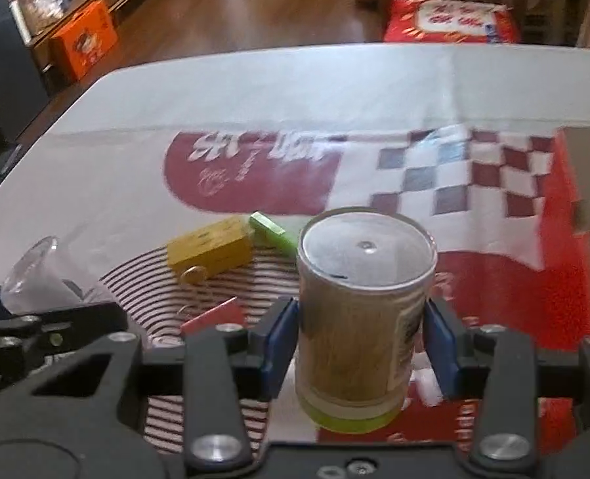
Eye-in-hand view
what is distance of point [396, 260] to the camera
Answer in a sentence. In this image, the depth of point [396, 260] is roughly 0.121 metres.
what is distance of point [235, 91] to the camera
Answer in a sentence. In this image, the depth of point [235, 91] is roughly 0.625 metres.
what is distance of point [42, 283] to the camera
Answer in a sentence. In this image, the depth of point [42, 283] is roughly 0.201 metres.
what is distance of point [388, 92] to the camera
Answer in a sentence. In this image, the depth of point [388, 92] is roughly 0.561 metres.
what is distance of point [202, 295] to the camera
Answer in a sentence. In this image, the depth of point [202, 295] is roughly 0.413 metres.
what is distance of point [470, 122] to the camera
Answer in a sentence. In this image, the depth of point [470, 122] is roughly 0.494 metres.
